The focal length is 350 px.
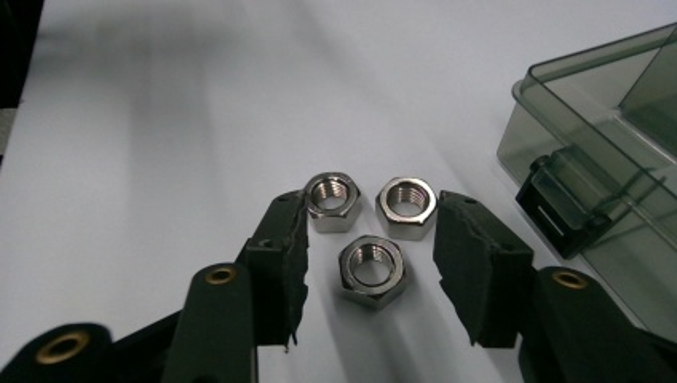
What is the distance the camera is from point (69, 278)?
135mm

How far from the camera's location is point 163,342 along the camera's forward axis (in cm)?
6.1

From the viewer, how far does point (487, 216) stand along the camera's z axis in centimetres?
8.1

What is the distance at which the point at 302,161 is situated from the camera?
15.7 cm

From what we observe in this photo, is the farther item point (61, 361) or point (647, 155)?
point (647, 155)

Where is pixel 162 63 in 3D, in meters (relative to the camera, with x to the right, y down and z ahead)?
(-0.111, -0.082, 0.219)

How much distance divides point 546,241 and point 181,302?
5.22 inches

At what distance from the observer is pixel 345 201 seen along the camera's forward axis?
126mm

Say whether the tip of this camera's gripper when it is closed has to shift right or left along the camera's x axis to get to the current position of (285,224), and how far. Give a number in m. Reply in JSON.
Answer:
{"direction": "left", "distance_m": 0.021}

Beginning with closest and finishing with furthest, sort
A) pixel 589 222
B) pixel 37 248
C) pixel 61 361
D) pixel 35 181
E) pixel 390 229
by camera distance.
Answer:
pixel 61 361 → pixel 589 222 → pixel 390 229 → pixel 37 248 → pixel 35 181

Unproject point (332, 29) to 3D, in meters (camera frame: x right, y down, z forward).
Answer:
(-0.003, -0.103, 0.219)

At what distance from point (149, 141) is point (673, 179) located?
0.228 metres

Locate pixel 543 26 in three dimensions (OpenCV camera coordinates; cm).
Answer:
(11.8, -9.5, 19.7)

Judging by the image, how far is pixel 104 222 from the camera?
0.490 feet

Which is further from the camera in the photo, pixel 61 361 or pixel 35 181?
pixel 35 181

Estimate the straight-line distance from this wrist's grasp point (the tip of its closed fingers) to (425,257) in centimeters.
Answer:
2.9

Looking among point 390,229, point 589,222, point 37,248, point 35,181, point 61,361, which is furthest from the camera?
point 35,181

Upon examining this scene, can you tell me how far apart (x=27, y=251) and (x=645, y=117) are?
26.2 cm

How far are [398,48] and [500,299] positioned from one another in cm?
16.7

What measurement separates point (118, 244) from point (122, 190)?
30 millimetres

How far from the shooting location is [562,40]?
187 millimetres

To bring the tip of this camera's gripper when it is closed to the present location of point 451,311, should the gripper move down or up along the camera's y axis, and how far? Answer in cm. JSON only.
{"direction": "down", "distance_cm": 3.1}

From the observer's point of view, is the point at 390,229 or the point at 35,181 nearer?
the point at 390,229

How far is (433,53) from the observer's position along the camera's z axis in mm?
193

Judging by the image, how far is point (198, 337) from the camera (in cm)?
5.0

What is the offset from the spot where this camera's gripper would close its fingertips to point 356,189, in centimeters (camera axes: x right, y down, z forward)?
(-0.2, -0.9, 1.6)

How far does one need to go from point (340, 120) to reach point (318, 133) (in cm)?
1.3
